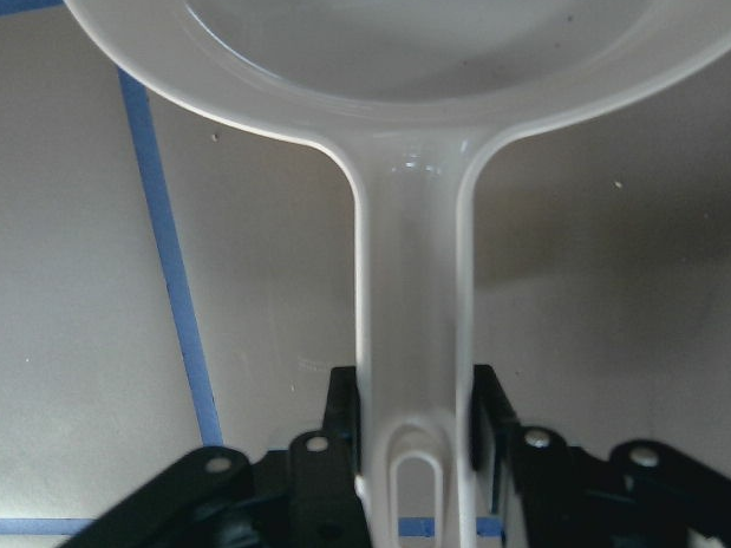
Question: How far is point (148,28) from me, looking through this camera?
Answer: 169 mm.

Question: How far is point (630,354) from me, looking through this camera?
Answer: 214 mm.

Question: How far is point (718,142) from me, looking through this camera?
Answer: 190 mm.

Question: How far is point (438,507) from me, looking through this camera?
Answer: 149 mm.

